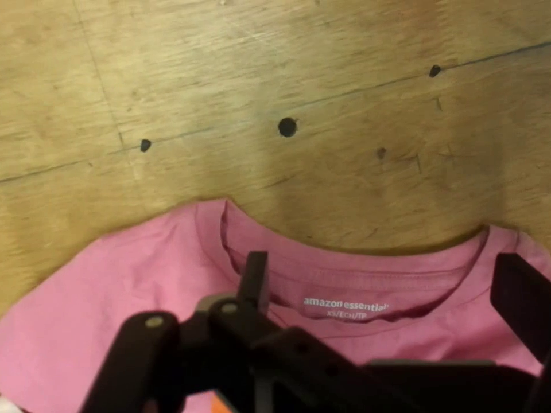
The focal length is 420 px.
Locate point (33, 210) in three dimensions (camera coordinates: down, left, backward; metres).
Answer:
(0.002, 0.119, -0.216)

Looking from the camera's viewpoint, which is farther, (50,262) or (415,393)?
(50,262)

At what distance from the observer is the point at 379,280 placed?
218 mm

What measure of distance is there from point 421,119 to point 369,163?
0.033 metres

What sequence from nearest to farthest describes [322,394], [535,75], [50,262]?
1. [322,394]
2. [535,75]
3. [50,262]

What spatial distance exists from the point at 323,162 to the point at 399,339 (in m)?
0.106

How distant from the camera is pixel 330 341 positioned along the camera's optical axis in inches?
8.80

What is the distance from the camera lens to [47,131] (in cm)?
20.8

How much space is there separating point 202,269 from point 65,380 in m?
0.097

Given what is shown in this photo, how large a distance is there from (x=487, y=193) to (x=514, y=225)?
0.95 inches

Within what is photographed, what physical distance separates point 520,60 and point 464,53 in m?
0.029

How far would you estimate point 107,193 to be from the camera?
21.4 cm

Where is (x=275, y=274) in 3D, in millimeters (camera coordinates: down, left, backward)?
(35, 0, -216)

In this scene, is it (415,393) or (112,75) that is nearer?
(415,393)

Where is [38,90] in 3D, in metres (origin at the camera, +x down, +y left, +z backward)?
(-0.054, 0.110, -0.204)

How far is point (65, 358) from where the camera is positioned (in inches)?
8.82

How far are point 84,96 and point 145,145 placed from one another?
3.5cm

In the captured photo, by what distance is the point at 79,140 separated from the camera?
0.685 feet

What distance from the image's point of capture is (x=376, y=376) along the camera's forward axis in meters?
0.082

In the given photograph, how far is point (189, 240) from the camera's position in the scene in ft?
0.687

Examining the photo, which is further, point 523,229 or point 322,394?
point 523,229

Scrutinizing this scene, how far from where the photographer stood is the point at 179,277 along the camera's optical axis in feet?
0.709

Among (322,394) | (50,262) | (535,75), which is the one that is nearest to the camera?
(322,394)
